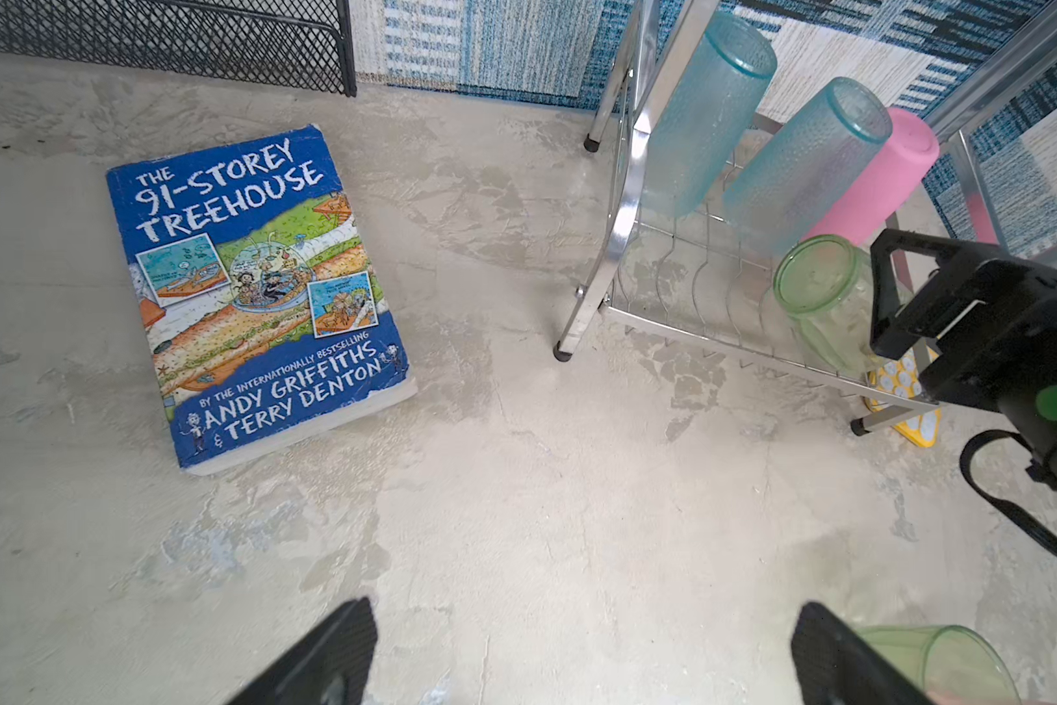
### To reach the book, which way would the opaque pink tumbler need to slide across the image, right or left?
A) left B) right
A

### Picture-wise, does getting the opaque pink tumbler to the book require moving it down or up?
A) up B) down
B

